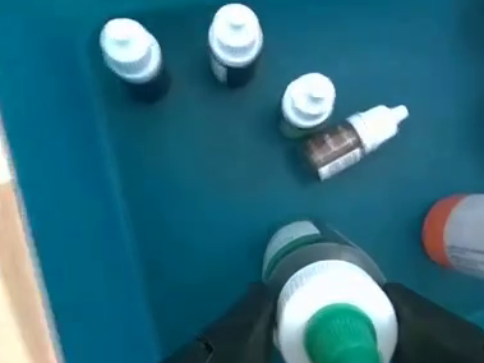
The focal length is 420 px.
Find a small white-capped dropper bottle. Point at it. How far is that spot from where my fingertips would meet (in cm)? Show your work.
Where the fingertips would meet: at (329, 298), depth ≈ 10.9 cm
Small white-capped dropper bottle: at (129, 46), depth ≈ 13.1 cm
Ahead = object depth − fingertip depth = 13.1 − 10.9 = 2.2 cm
Right of the fingertips ≈ -6.2 cm
Down from the fingertips ≈ -7.6 cm
Straight-line distance = √(ahead² + right² + down²) = √(2.2² + (-6.2)² + (-7.6)²) = 10.1 cm
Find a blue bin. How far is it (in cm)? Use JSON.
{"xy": [164, 185], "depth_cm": 17.8}
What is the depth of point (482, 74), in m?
0.195
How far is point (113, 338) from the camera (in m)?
0.138
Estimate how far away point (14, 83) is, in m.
0.115
